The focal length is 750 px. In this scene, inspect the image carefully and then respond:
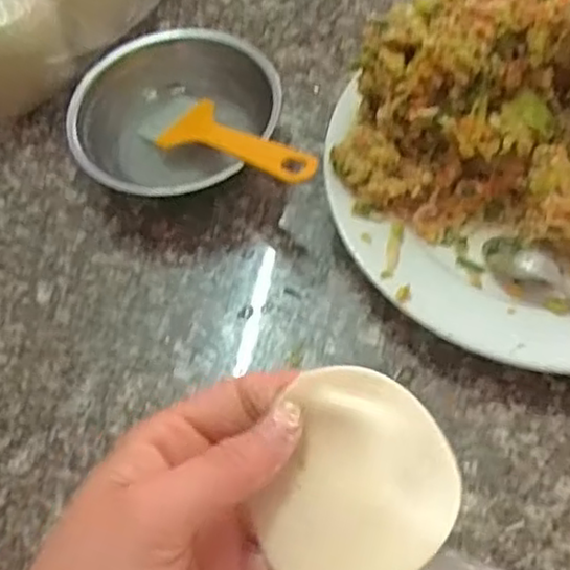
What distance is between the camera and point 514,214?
398 millimetres

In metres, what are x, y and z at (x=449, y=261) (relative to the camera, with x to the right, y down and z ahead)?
(0.086, -0.012, 0.391)

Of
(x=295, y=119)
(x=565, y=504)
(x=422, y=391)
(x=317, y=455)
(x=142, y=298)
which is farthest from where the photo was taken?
(x=295, y=119)

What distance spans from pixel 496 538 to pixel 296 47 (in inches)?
12.89

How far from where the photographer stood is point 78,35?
19.19 inches

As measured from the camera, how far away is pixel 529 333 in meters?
0.354

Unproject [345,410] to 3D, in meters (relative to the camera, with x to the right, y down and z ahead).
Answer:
(0.019, 0.040, 0.238)

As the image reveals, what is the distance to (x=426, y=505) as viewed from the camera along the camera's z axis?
0.733 ft

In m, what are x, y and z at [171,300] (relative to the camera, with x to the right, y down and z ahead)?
(-0.062, 0.009, 0.415)

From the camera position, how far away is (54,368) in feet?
1.314

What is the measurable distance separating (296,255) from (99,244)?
115 mm

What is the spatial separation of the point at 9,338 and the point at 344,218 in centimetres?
19.3

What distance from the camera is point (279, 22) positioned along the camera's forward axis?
51.0 centimetres

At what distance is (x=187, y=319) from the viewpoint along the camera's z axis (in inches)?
16.05

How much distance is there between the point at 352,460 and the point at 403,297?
14.9cm

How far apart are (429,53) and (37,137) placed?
0.847 feet

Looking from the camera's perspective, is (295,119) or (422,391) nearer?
(422,391)

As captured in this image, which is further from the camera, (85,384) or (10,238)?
(10,238)

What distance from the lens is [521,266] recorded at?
371mm

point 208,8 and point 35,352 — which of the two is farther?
point 208,8

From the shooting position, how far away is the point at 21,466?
1.236 feet

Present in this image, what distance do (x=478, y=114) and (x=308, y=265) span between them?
0.393ft

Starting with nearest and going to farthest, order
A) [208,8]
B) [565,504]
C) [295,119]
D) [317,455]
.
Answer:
[317,455] → [565,504] → [295,119] → [208,8]
